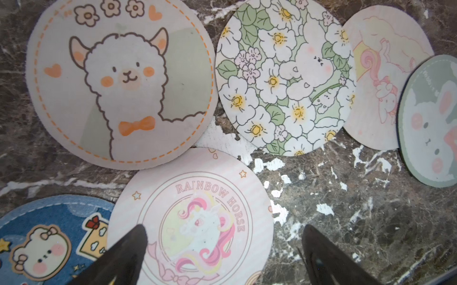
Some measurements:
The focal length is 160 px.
axial distance tip to the rainbow-horse coaster @ x=197, y=194: 7.1 centimetres
the rainbow-horse coaster @ x=197, y=194 left-right offset: Left: 3.0 centimetres
